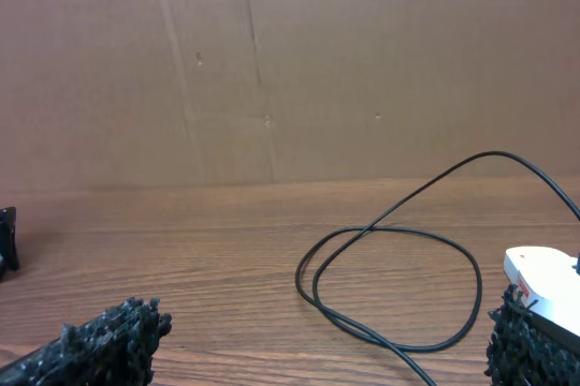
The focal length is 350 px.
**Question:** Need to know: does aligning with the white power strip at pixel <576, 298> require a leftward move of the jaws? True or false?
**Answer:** False.

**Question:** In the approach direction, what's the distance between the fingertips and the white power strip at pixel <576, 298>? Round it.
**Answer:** 0.14 metres.

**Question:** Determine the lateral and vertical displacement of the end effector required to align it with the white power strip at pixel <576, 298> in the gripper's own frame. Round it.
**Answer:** 0.19 metres to the right and 0.12 metres down.

